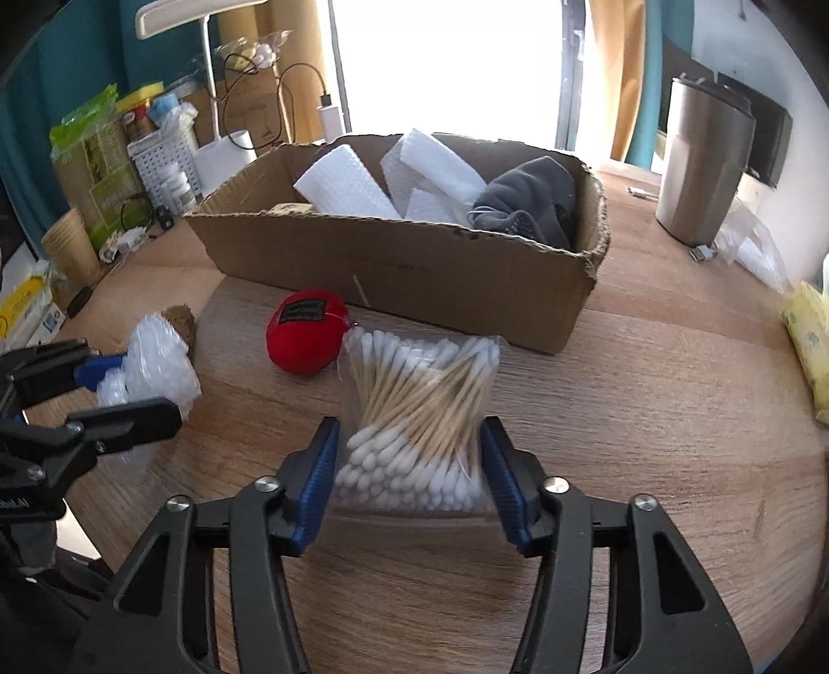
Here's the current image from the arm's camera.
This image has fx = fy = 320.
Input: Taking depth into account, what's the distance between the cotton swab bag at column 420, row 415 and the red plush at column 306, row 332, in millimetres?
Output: 72
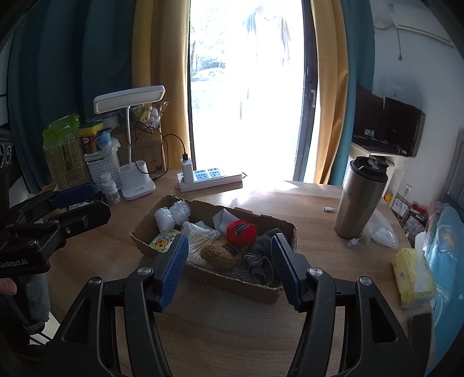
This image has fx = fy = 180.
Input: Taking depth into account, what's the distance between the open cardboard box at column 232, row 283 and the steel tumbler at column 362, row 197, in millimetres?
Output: 269
